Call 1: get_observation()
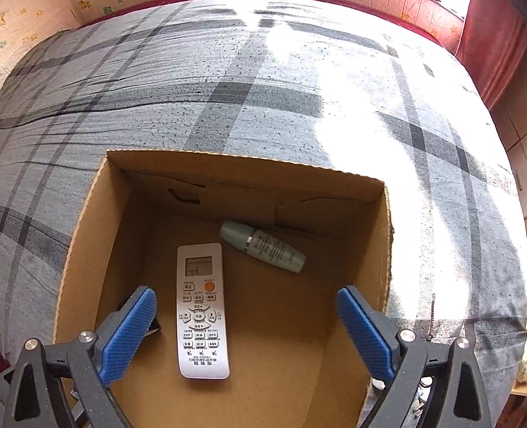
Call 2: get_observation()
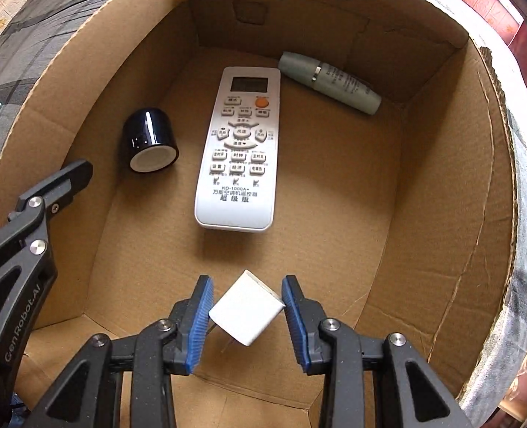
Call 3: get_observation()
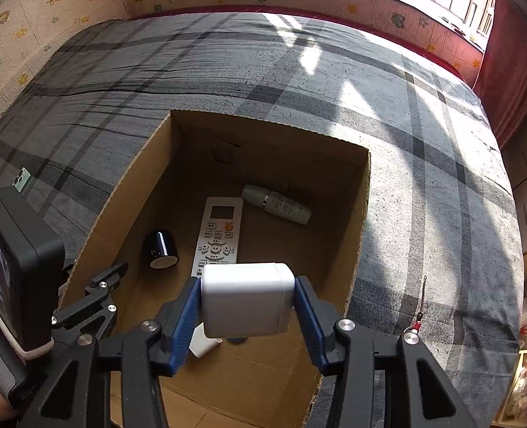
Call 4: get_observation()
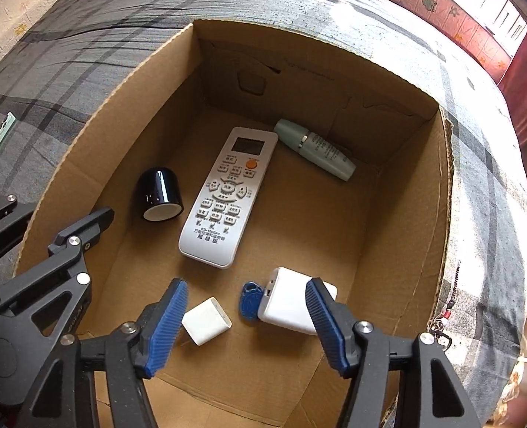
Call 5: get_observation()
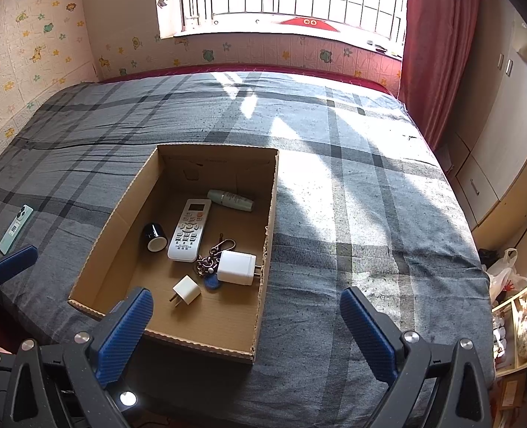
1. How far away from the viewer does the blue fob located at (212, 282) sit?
About 31.3 centimeters.
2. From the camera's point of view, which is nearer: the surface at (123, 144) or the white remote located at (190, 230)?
the white remote located at (190, 230)
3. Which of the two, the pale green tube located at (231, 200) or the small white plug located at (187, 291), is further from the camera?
I think the pale green tube.
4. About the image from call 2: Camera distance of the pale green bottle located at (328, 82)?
15.0 centimeters or so.
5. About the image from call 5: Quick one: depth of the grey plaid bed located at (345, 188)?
45.3 centimeters, roughly.
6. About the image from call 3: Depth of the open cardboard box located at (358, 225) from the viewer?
About 16.9 centimeters.
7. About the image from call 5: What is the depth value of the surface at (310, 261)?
Depth: 34.5 centimeters.
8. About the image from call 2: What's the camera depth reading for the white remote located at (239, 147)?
Around 13.7 centimeters.
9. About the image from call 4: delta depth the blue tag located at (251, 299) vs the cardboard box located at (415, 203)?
4.0 centimeters farther.
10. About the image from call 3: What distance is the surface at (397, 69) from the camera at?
Roughly 45.9 centimeters.
